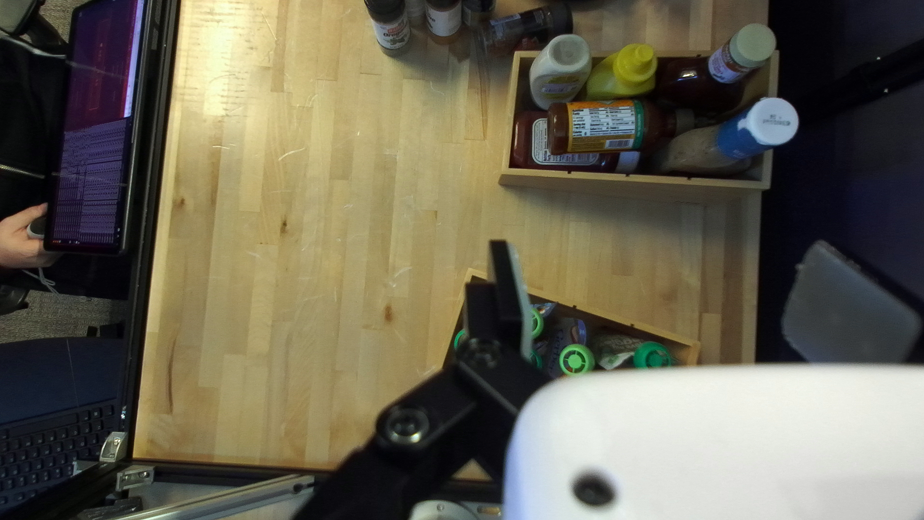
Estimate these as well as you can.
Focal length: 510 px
Query: Hey, how wide's the cream-coloured bottle, in centimeters? Tell me briefly.
Result: Probably around 5.7 centimeters.
Query: I'm curious how long the cream-coloured bottle is. In centimeters, please. Tell me briefly.
Result: Roughly 9.0 centimeters at its longest.
Query: I want to know how far the keyboard at 53,439 is from the cream-coloured bottle at 559,71. In centimeters, please. Tell me briefly.
Result: approx 93.2 centimeters
Query: Range to the cream-coloured bottle, in centimeters? Tell me briefly.
Result: 50.4 centimeters, roughly.
